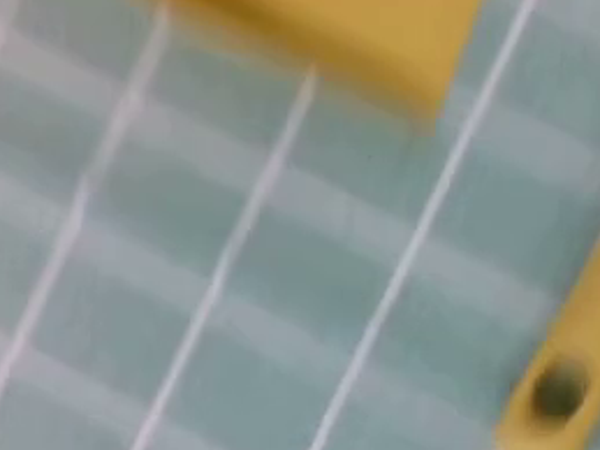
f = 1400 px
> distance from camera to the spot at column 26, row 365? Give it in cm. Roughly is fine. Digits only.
43
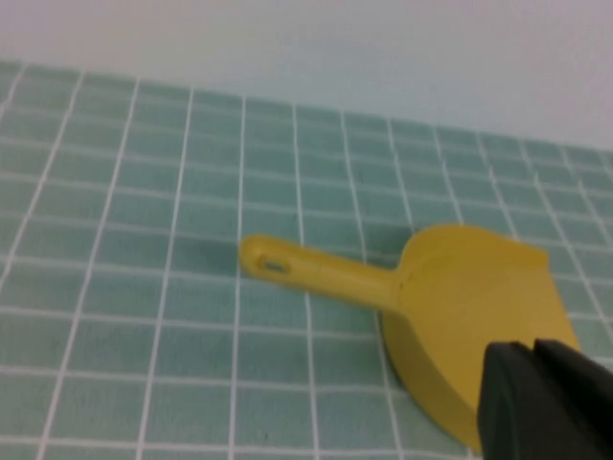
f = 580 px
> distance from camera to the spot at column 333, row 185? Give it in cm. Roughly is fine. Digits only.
53
